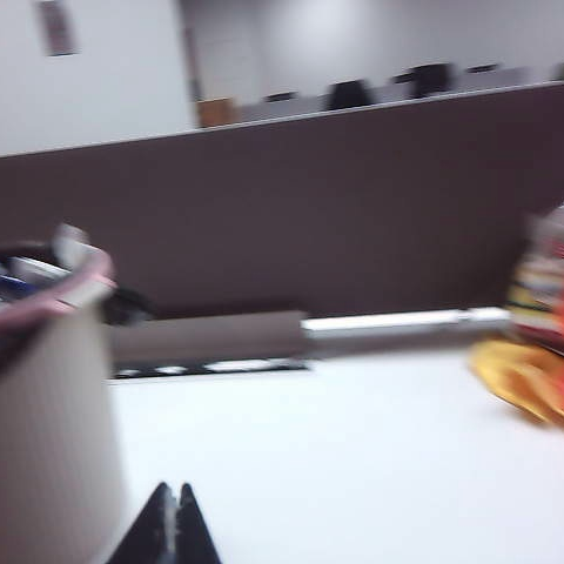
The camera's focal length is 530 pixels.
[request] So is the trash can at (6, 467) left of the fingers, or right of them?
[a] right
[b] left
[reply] [b] left
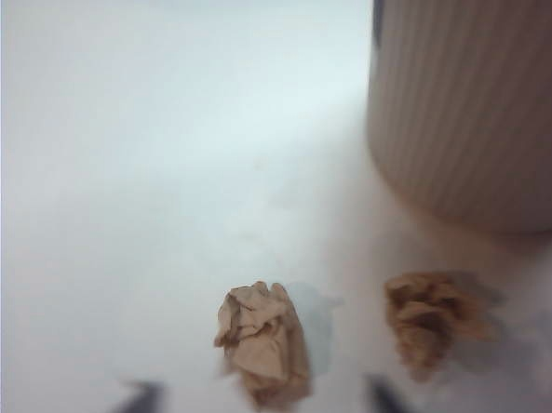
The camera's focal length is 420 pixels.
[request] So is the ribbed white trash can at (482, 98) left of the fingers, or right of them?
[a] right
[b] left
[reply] [a] right
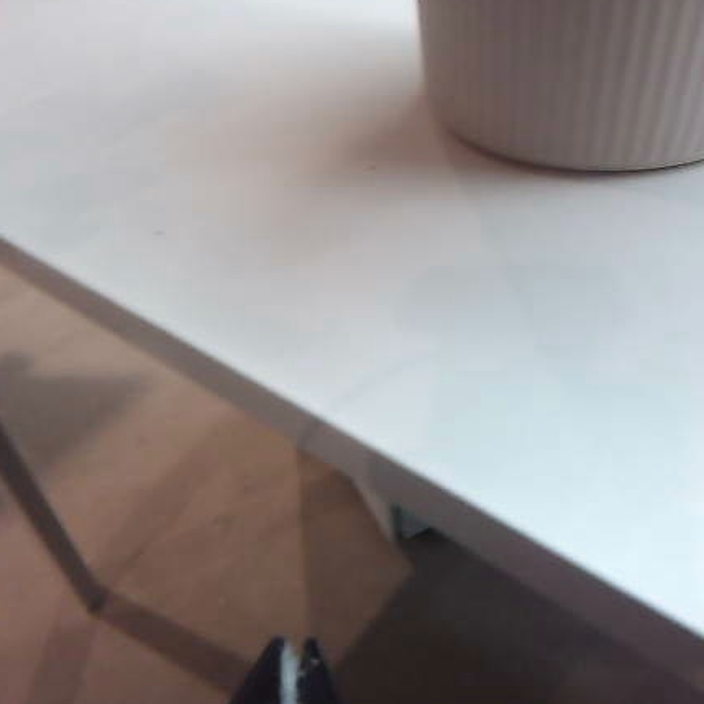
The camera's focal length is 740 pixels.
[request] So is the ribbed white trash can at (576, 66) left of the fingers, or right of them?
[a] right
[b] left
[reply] [a] right
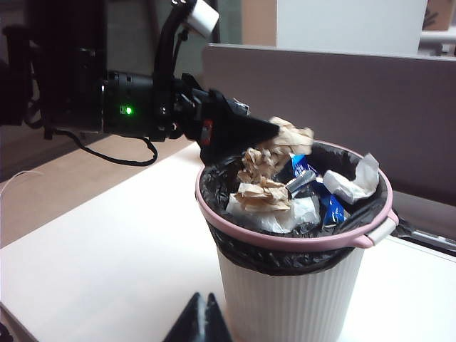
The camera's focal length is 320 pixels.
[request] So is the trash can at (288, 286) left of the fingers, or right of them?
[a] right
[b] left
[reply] [a] right
